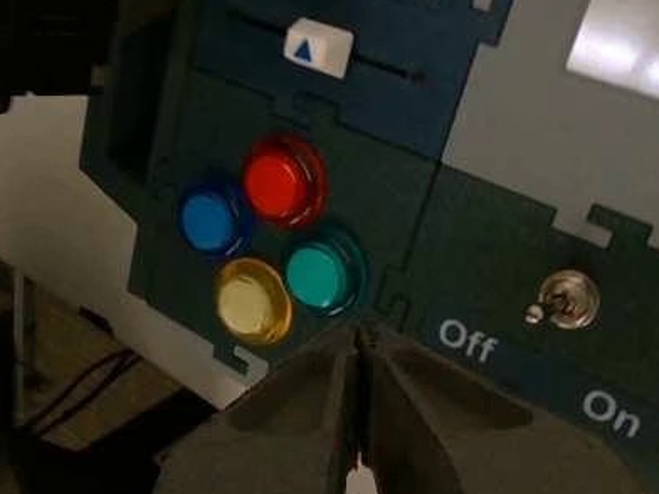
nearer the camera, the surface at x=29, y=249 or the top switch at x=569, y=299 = top switch at x=569, y=299
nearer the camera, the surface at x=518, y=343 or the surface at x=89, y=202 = surface at x=518, y=343
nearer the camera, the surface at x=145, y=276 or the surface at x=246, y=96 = surface at x=246, y=96
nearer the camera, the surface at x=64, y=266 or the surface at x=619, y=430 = surface at x=619, y=430
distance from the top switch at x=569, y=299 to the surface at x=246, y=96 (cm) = 12.5
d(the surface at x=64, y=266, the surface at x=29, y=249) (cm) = 3.2
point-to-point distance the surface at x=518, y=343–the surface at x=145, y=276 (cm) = 15.0
